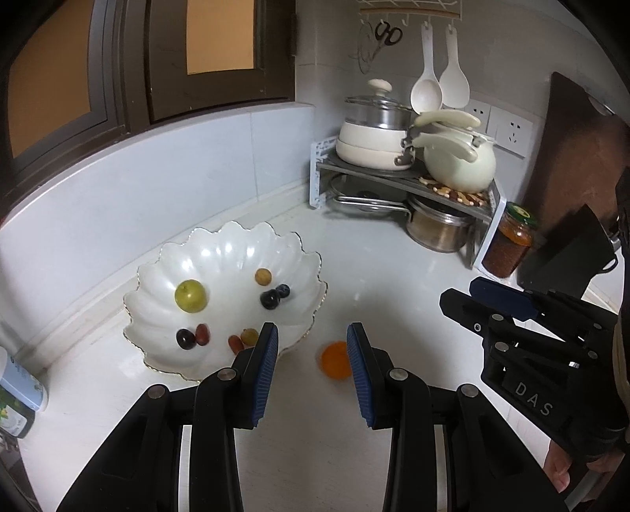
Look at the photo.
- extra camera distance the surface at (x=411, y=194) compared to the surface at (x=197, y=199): 6.2cm
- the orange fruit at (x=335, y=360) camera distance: 26.1cm
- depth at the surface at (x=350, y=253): 45.6cm
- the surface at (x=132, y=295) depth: 27.4cm
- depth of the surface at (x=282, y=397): 25.3cm
